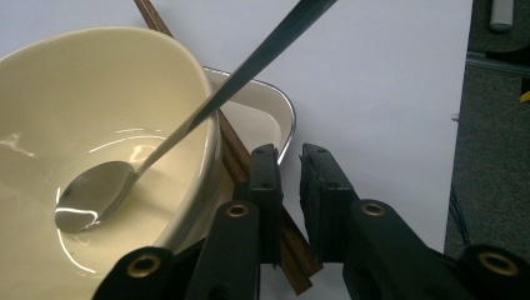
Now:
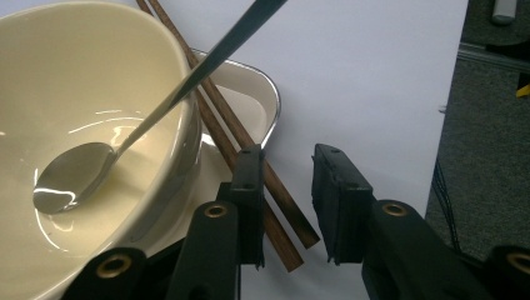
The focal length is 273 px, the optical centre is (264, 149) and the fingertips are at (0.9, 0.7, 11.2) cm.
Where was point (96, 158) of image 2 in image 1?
[117, 176]
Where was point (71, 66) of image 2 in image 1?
[94, 88]
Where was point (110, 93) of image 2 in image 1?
[130, 112]
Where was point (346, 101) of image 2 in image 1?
[359, 113]
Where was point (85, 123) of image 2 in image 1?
[105, 142]
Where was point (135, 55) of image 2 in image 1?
[156, 76]
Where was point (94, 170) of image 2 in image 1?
[115, 189]
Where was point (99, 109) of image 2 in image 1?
[119, 128]
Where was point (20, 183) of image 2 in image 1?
[42, 203]
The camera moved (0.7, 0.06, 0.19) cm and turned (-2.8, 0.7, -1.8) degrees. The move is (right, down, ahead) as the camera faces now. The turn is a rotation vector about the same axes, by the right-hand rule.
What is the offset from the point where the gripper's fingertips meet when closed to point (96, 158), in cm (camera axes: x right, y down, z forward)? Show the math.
Same point in image 1: (117, 176)
Lens distortion: small
With the camera's turn undone = (117, 176) rotated by (2.8, -0.7, 1.8) degrees = (113, 158)
Shift in x = 113 - 96 = 17 px
Pixels from centre = 113 - 264 = -151 px
Depth = (focal length * move right - pixels from centre * move ahead) / shift = (273 * 0.7 - (-151) * 0.19) / 17 = (191.1 - (-28.69)) / 17 = 219.79 / 17 = 12.9 cm
Right of the camera = (x - centre x) * depth / focal length = (96 - 264) * 12.9 / 273 = -7.9 cm
Down from the camera = (y - centre y) * depth / focal length = (158 - 149) * 12.9 / 273 = 0.4 cm
From the fingertips = (right, down, depth) - fingertips = (-7.9, 0.4, 12.9) - (0.9, 0.7, 11.2) = (-8.8, -0.3, 1.7) cm
Between the fingers? no
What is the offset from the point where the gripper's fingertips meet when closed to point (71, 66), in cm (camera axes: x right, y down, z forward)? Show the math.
Same point in image 1: (94, 88)
Lens distortion: small
With the camera's turn undone = (94, 88) rotated by (2.8, -0.7, 1.8) degrees = (89, 68)
Shift in x = 89 - 71 = 18 px
Pixels from centre = 89 - 264 = -175 px
Depth = (focal length * move right - pixels from centre * move ahead) / shift = (273 * 0.7 - (-175) * 0.19) / 18 = (191.1 - (-33.25)) / 18 = 224.35 / 18 = 12.5 cm
Right of the camera = (x - centre x) * depth / focal length = (71 - 264) * 12.5 / 273 = -8.8 cm
Down from the camera = (y - centre y) * depth / focal length = (66 - 149) * 12.5 / 273 = -3.8 cm
From the fingertips = (right, down, depth) - fingertips = (-8.8, -3.8, 12.5) - (0.9, 0.7, 11.2) = (-9.7, -4.5, 1.3) cm
Between the fingers? no
